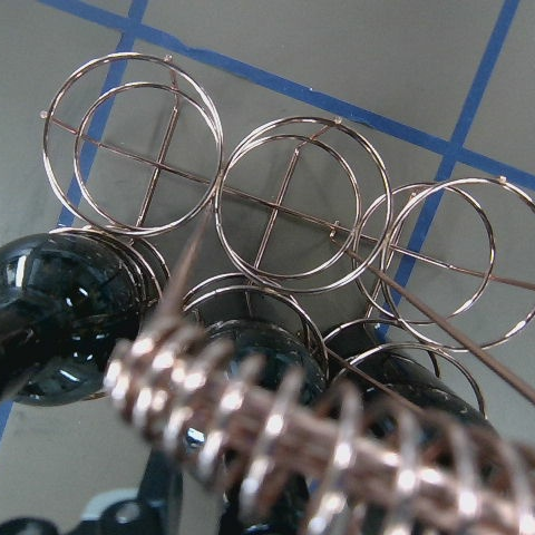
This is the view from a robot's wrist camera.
- How far ahead of the fingertips, along the gripper's axis, is the bottle located at (46, 307), in centimetres?
- 2.8 cm
- Is the bottle located at (46, 307) leftwards compared to the claw? True or false?
- true
